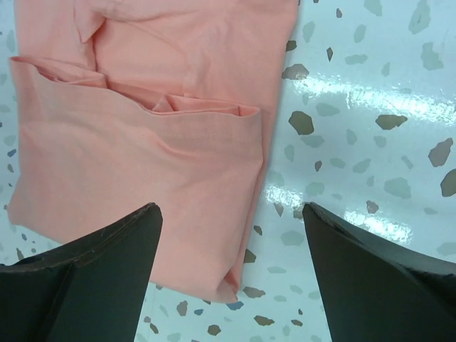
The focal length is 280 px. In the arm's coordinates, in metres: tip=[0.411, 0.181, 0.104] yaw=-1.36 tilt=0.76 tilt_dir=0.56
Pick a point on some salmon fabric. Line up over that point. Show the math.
Salmon fabric: pixel (147, 97)
Spot straight below the gripper: (265, 178)
Gap right in the image ~ -0.108 m
Gap up in the image ~ 0.068 m
Image right, in the arm's axes = (cos(yaw), sin(yaw)) = (cos(-1.36), sin(-1.36)) = (0.209, -0.978)
Image up, in the arm's axes = (-sin(yaw), cos(yaw)) = (0.978, 0.209)
Move = gap right * image right + gap up * image up = -0.108 * (0.209, -0.978) + 0.068 * (0.978, 0.209) = (0.044, 0.120) m
Goal = tip + move = (0.411, 0.181) + (0.044, 0.120) = (0.455, 0.301) m
Length of the move = sqrt(0.044**2 + 0.120**2) = 0.128 m
Already lined up (within 0.02 m)? 0.128 >= 0.02, so no
